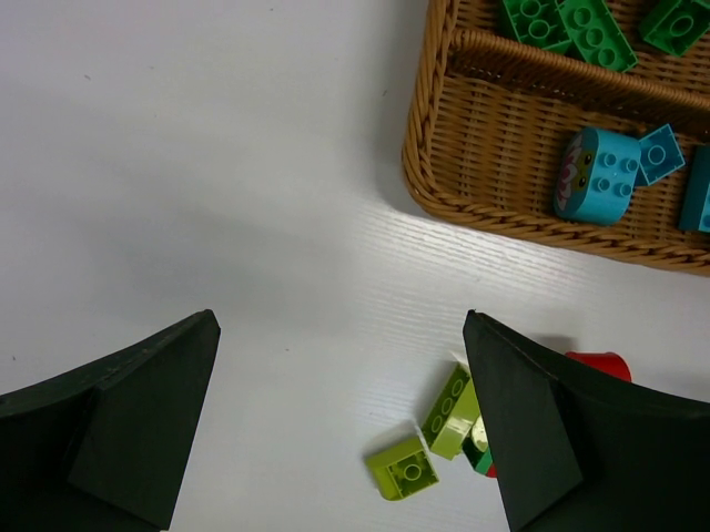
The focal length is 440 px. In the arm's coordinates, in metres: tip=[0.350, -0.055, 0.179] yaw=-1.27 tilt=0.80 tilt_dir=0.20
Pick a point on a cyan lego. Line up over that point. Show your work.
Cyan lego: pixel (602, 160)
Going straight down, the gripper lands at: (324, 273)
Offset right in the picture ≈ 0.178 m
Offset up in the picture ≈ 0.076 m
Picture right, in the arm's axes = (cos(yaw), sin(yaw)) = (cos(-1.27), sin(-1.27)) = (0.296, -0.955)
Picture up, in the arm's axes = (-sin(yaw), cos(yaw)) = (0.955, 0.296)
Move = offset right × picture right + offset up × picture up = 0.178 × (0.296, -0.955) + 0.076 × (0.955, 0.296) = (0.125, -0.147) m
New position = tip + move = (0.350, -0.055) + (0.125, -0.147) = (0.475, -0.202) m
Length of the move = √(0.125² + (-0.147)²) = 0.193 m
Already lined up (within 0.02 m)? 0.193 ≥ 0.02, so no
